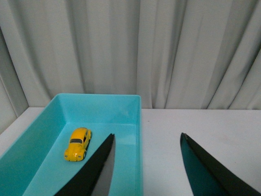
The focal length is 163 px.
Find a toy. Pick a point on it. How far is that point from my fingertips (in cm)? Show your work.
Where the fingertips would meet: pixel (144, 134), depth ≈ 10.2 cm
Toy: pixel (78, 144), depth ≈ 39.3 cm
Ahead = object depth - fingertip depth = 39.3 - 10.2 = 29.1 cm
Right of the fingertips ≈ -13.5 cm
Down from the fingertips ≈ 8.4 cm
Total distance = √(ahead² + right² + down²) = √(29.1² + (-13.5)² + 8.4²) = 33.2 cm
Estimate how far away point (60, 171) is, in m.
0.36
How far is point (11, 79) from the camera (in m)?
0.50
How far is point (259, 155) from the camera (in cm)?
41.2
